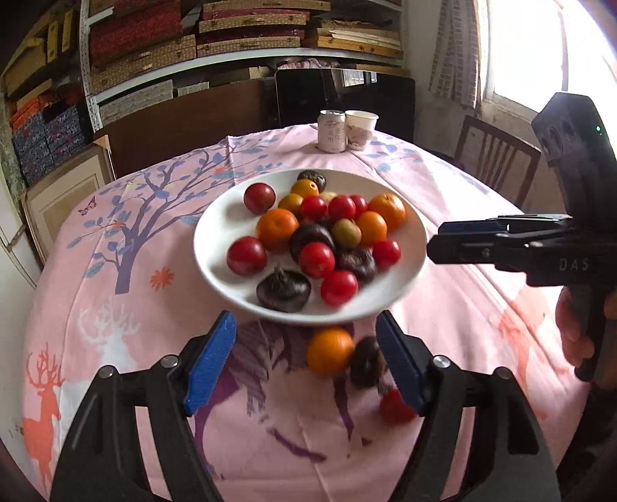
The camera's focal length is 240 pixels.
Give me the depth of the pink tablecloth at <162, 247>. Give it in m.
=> approx. 0.272 meters
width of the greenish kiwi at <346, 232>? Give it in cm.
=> approx. 3.1 centimeters
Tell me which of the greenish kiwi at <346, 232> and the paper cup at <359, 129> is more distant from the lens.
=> the paper cup
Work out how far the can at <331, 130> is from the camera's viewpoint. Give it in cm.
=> approx. 44.9 centimeters
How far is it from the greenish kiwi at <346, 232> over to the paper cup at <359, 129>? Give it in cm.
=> approx. 35.0 centimeters
